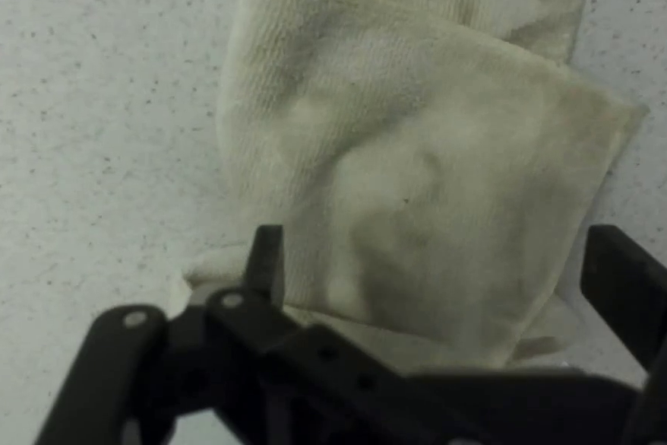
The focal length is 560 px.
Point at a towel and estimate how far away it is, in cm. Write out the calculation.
Pixel: (423, 141)
Edge pixels: (218, 109), (602, 179)
Span in the image = sqrt((602 - 218)**2 + (179 - 109)**2) = 390 px
Actual span ~ 15.0 cm
Distance = focal length * actual span / span in the image = 560 * 15.0 / 390 = 21.5 cm
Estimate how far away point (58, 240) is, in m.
0.24
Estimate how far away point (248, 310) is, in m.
0.11
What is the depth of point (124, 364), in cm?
9.5
